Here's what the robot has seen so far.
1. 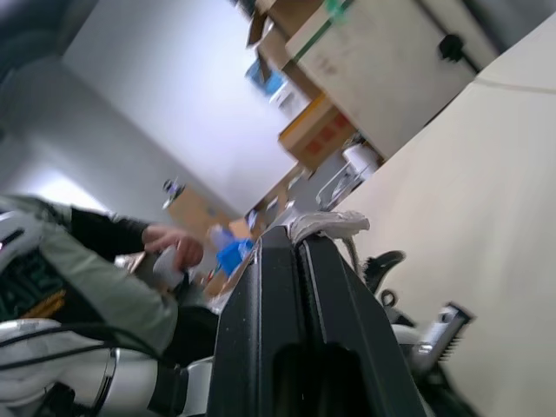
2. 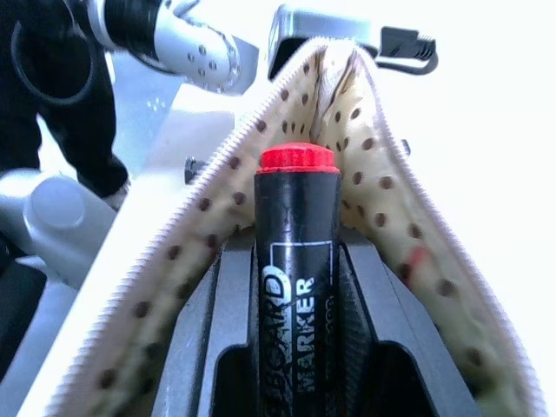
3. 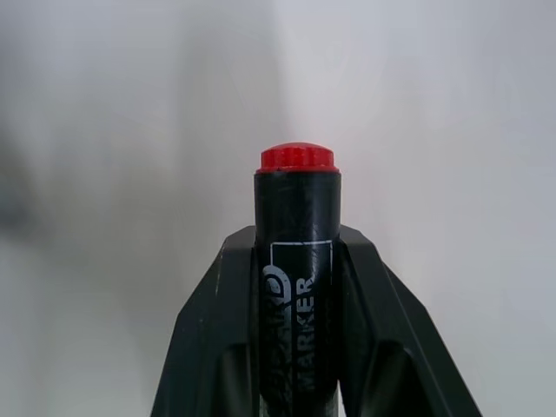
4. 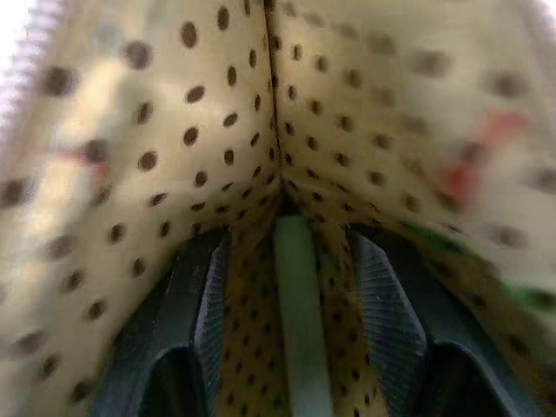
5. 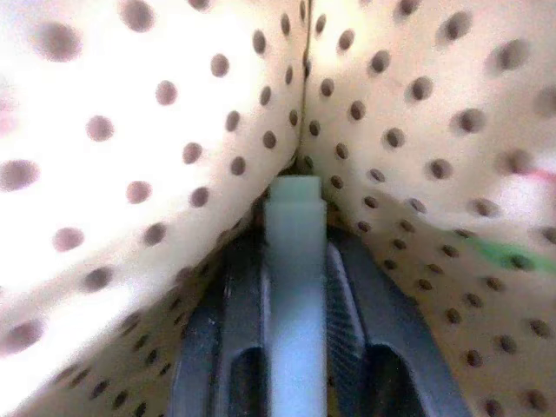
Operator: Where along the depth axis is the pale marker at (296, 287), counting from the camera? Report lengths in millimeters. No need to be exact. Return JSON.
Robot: {"estimate_mm": 81}
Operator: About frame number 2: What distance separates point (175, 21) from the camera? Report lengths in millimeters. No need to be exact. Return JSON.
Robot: {"estimate_mm": 235}
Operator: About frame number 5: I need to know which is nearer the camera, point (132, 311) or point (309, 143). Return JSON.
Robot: {"estimate": "point (132, 311)"}
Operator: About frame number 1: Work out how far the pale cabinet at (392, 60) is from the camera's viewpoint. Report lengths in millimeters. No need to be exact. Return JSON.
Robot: {"estimate_mm": 935}
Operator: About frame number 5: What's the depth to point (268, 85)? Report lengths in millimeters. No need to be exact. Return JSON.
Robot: {"estimate_mm": 70}
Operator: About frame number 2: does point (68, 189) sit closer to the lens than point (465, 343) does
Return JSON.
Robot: {"estimate": false}
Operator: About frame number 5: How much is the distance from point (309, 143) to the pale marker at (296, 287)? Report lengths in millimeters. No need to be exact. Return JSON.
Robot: {"estimate_mm": 36}
